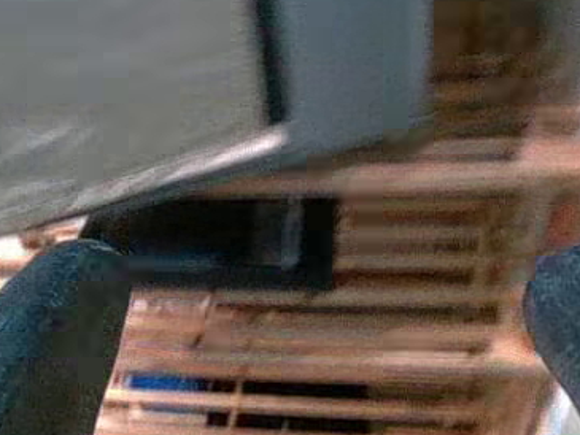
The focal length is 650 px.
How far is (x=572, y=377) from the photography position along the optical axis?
0.091m

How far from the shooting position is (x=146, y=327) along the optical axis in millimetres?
662

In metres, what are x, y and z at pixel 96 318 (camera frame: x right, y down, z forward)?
(-0.026, 0.014, 0.086)

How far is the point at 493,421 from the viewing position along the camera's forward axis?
0.599 metres

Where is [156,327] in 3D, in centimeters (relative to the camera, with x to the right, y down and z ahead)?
(-13.6, 11.2, 65.1)

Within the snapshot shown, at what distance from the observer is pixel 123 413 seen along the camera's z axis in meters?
0.760

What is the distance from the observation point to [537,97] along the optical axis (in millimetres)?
458

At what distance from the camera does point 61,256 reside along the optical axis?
0.280ft

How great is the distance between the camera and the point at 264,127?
13.92 inches

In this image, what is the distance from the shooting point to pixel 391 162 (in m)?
0.412

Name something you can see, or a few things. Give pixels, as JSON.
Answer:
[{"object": "rack", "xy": [328, 372]}]
